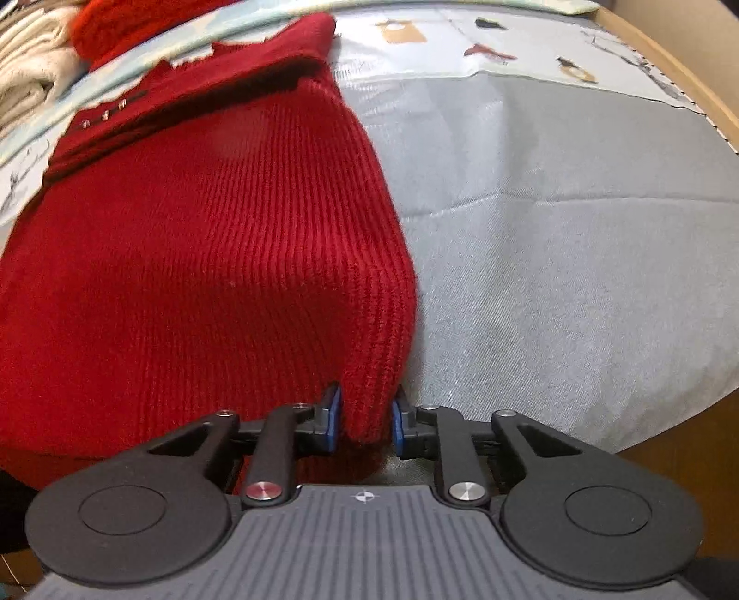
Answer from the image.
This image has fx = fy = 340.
1. How far away from the viewer does point (88, 178) sit?
about 0.289 meters
2. Which lies at the greater depth: point (365, 176) or point (360, 258)?
point (365, 176)
3. Verify: point (435, 586) has smaller depth from the camera than point (400, 16).
yep
4. depth of point (440, 212)
about 0.227 meters
